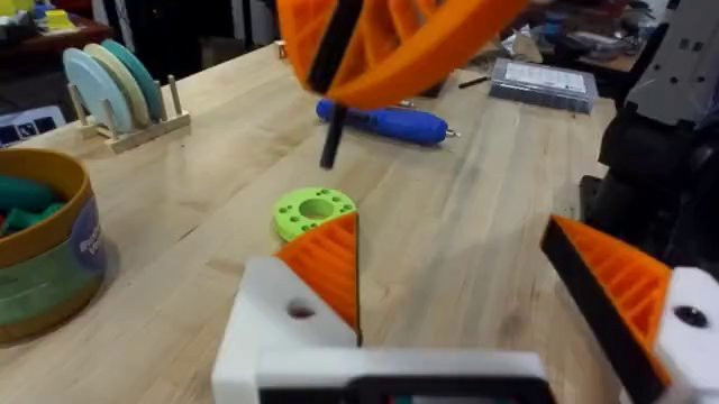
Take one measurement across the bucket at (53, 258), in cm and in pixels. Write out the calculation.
Physical size ≈ 14.7 cm
Edge pixels: (53, 152), (53, 327)
Size in pixels = 327 - 152 = 175 px
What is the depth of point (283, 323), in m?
0.137
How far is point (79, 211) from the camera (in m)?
0.299
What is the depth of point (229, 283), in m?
0.371
